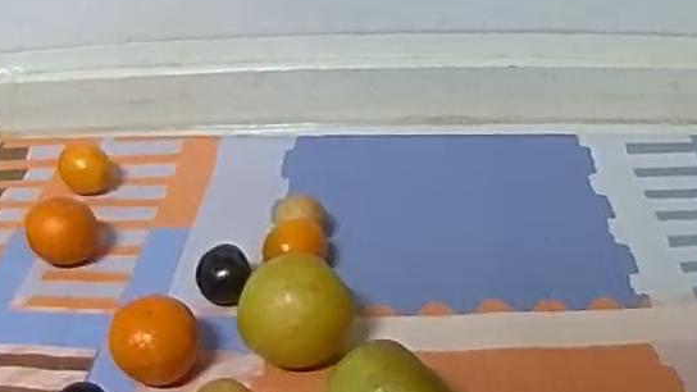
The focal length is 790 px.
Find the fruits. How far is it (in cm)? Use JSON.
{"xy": [294, 311], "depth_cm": 32.2}
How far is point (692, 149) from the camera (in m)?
0.50
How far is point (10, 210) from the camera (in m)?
0.46
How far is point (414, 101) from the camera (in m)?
0.54
